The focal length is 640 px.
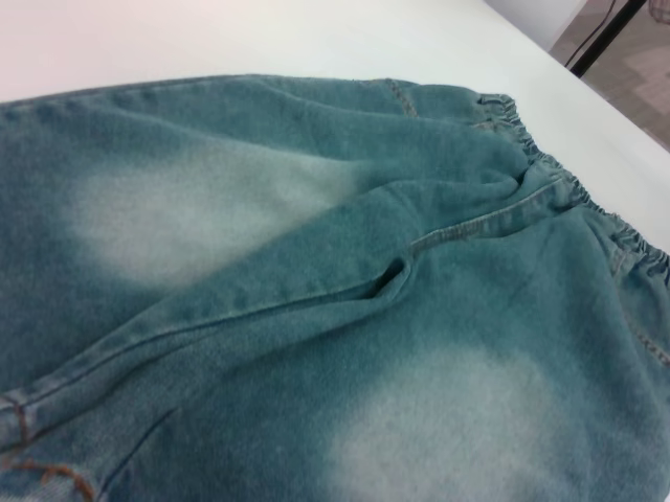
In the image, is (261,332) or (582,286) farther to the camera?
(582,286)

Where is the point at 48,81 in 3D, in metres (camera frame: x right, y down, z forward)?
(-0.155, -0.097, 0.357)

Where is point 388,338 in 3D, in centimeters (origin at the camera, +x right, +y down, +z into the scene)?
(3.1, 4.3, 32.6)

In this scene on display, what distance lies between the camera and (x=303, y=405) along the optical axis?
278 mm

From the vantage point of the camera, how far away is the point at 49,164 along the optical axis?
312mm

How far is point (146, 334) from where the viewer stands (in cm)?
23.3

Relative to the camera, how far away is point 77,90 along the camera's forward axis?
0.355 meters

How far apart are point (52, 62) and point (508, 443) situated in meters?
0.325

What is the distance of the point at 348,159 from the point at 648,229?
32.2cm

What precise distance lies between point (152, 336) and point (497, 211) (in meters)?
0.280

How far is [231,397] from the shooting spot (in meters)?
0.262

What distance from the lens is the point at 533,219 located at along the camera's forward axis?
45.4 centimetres

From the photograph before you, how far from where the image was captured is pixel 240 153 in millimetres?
369

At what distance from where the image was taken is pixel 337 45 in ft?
1.833

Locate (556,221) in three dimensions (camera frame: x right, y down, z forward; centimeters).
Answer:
(16.1, -2.4, 45.2)

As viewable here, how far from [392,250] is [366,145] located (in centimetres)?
10.5

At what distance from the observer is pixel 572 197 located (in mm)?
502

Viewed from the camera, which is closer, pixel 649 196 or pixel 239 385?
pixel 239 385

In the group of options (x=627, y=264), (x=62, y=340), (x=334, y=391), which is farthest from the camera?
(x=627, y=264)

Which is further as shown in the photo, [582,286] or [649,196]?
[649,196]

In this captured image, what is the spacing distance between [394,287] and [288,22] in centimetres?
31.4

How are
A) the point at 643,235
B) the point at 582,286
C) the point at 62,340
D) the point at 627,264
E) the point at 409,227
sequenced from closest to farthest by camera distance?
the point at 62,340 → the point at 409,227 → the point at 582,286 → the point at 627,264 → the point at 643,235

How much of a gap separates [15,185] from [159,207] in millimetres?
65
